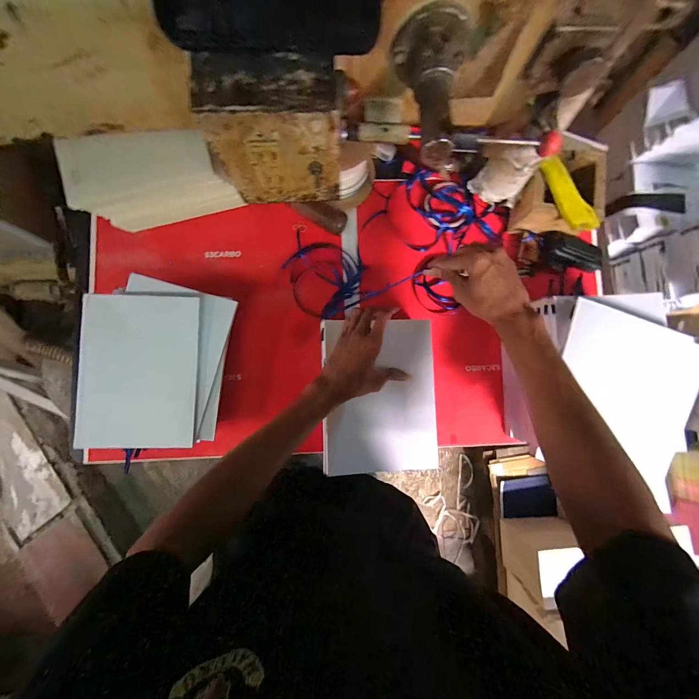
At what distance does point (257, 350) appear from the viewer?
57.4cm

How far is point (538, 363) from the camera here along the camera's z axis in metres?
0.313

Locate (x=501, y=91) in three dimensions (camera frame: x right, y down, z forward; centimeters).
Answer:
(17.2, -29.2, 33.8)

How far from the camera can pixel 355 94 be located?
0.280 metres

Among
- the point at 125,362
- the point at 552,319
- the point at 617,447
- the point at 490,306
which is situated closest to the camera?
the point at 617,447

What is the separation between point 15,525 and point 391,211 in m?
1.686

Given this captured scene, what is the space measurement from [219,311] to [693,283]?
150.1 cm

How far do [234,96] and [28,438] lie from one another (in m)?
1.488

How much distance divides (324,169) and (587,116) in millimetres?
1594

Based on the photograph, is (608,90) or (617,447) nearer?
(617,447)

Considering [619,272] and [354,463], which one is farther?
[619,272]

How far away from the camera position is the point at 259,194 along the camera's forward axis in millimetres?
356

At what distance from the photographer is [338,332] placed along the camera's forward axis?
1.471 ft

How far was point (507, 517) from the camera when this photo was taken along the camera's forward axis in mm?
1109

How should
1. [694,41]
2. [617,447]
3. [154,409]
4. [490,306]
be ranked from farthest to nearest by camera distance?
[694,41], [154,409], [490,306], [617,447]

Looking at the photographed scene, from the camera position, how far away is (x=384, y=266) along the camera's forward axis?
0.553 meters

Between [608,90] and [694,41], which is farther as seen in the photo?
[608,90]

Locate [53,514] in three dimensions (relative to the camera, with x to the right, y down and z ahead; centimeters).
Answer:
(-109.6, 61.2, 111.1)

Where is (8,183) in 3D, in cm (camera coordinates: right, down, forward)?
(-73.9, -35.9, 65.0)

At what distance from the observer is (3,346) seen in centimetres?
106.7

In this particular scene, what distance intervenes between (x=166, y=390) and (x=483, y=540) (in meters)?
1.268

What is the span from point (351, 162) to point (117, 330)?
1.485ft

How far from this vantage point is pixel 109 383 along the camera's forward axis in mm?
486
